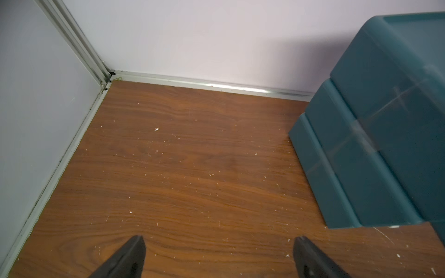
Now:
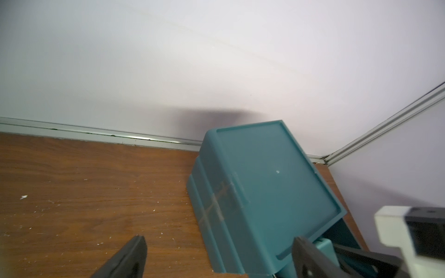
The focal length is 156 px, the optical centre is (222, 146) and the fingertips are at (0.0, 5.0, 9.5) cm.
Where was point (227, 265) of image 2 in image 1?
[366, 216]
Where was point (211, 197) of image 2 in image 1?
[349, 125]
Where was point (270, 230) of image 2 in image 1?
out of view
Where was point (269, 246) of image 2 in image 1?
out of view
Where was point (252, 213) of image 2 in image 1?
out of view
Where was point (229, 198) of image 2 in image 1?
[412, 106]
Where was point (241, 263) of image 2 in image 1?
[416, 208]
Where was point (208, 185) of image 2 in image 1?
[345, 111]
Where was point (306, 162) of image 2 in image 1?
out of view
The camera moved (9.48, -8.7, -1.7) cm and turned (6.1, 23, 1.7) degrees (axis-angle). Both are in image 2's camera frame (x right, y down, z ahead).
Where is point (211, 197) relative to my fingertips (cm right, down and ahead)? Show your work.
In image 1: (349, 125)
Lens distortion: small
With the camera's turn undone = (349, 125) rotated by (-6.1, -23, -1.7) degrees = (266, 142)
Parallax in x = 266 - 211 = 55 px
Pixels from centre = 266 - 222 = 44 px
Depth = (focal length × move right - pixels from centre × move ahead) / parallax = (156 × 9.48 - 44 × (-1.7)) / 55 = (1478.88 - (-74.8)) / 55 = 1553.68 / 55 = 28.2 cm
Right of the camera ≈ -2.1 cm
Down from the camera ≈ 8.5 cm
Offset = (right, down, depth) - fingertips = (-2.1, 8.5, 28.2) - (0.0, 5.0, 9.5) = (-2.1, 3.5, 18.7) cm
If I closed now, would that point be between the fingertips? no
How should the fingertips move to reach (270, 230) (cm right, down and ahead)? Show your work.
In image 1: out of view, so can't triangulate
Depth ≈ 20.4 cm
Right of the camera ≈ 6.2 cm
Down from the camera ≈ 10.3 cm
Offset = (right, down, depth) - fingertips = (6.2, 10.3, 20.4) - (0.0, 5.0, 9.5) = (6.2, 5.3, 10.9) cm
If I closed now, would that point be between the fingertips? no
